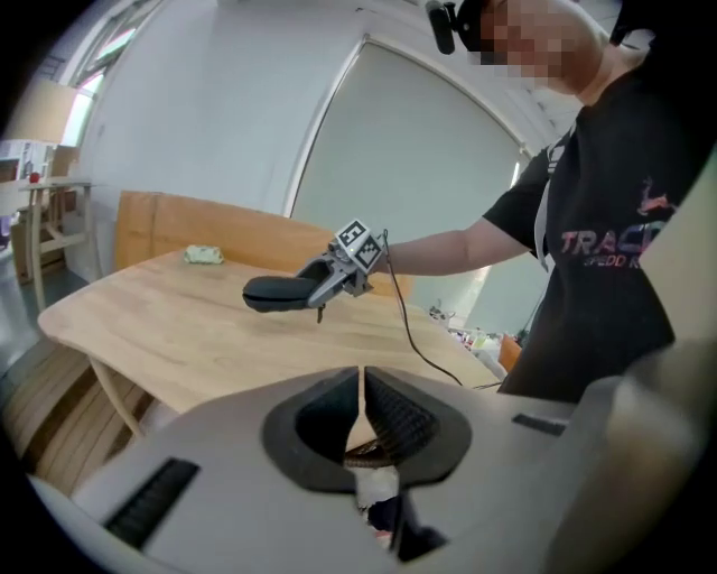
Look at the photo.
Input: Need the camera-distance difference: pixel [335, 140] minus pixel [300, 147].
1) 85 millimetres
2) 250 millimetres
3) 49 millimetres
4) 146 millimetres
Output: 4)
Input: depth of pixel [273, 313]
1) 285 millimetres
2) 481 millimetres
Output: 2)
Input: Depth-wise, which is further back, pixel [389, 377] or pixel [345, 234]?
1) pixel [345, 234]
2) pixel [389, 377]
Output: 1)
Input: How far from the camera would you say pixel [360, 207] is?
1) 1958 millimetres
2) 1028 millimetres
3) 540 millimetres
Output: 2)
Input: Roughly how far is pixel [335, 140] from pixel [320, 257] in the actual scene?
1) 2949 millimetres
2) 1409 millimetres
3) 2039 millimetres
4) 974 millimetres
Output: 4)
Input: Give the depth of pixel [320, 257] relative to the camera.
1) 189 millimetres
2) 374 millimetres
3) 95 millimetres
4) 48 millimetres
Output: 2)
